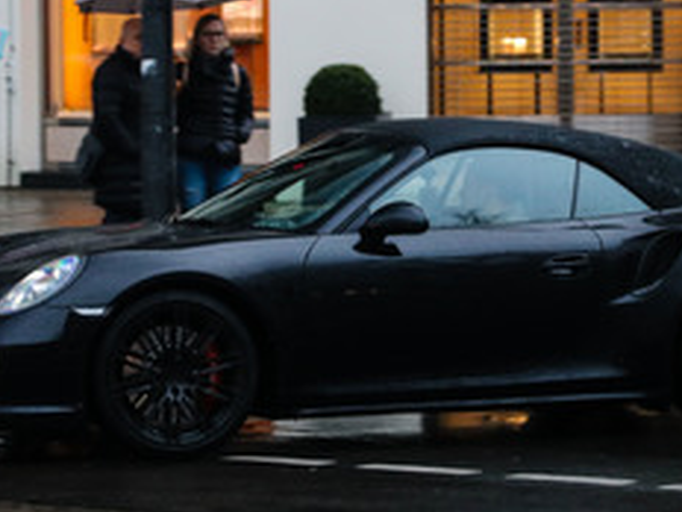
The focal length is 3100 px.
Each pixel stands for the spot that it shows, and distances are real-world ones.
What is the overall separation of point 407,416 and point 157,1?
125 inches

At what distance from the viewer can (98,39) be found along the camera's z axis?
2702 cm

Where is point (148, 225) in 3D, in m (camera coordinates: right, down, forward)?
(-0.82, -0.13, 13.15)

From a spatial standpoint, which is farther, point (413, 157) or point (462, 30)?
point (462, 30)

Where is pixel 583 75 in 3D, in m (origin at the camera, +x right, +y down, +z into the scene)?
(2.03, -1.51, 25.90)

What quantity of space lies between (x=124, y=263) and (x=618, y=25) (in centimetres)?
1422

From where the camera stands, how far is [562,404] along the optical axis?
12736mm

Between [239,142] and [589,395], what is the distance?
6.51 metres

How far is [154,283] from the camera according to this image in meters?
12.2

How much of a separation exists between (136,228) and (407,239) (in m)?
1.21

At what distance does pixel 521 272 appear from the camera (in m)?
12.6

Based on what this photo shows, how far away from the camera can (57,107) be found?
27120 mm

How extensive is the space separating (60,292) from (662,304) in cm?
250

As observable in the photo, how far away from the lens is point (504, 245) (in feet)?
41.4

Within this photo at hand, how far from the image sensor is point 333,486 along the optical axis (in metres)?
11.4

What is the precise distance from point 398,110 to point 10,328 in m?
13.7

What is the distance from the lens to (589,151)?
1306 centimetres

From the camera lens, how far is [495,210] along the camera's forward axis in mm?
12796

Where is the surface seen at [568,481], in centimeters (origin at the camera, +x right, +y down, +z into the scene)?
(85, 84, 1152)
